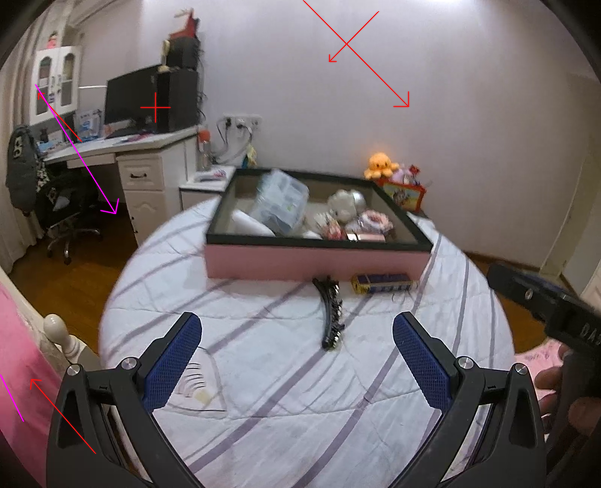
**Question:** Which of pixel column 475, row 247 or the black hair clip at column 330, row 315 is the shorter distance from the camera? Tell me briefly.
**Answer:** The black hair clip at column 330, row 315, it seems.

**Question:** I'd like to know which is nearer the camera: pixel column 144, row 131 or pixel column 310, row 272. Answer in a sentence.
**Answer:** That would be pixel column 310, row 272.

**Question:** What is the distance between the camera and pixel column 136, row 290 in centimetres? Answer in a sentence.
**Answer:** Its depth is about 21.1 centimetres.

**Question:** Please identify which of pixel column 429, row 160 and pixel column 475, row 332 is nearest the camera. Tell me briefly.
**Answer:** Should be pixel column 475, row 332.

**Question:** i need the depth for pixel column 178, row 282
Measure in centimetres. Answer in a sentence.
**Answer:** Pixel column 178, row 282 sits about 23.3 centimetres away.

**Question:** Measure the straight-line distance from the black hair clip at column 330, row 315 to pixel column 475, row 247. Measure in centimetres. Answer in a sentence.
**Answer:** The distance is about 212.8 centimetres.

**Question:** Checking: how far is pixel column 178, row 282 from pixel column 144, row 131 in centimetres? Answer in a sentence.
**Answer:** I get 135.0 centimetres.

